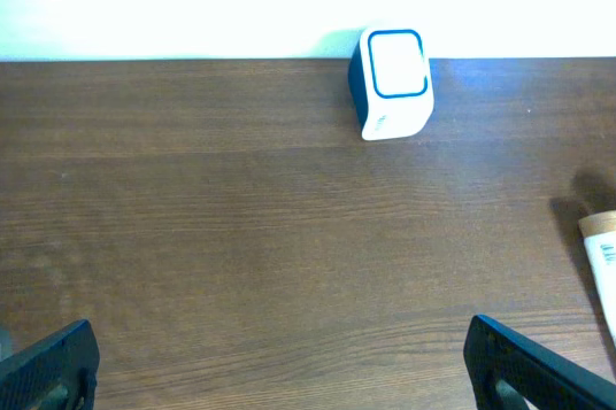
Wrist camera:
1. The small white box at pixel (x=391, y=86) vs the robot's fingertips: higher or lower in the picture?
The small white box at pixel (x=391, y=86) is higher in the picture.
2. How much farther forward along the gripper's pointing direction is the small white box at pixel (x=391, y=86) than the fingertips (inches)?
Roughly 16 inches ahead of the tips.
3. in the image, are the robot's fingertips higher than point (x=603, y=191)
No.
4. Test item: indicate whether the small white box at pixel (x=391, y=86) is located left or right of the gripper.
Right!
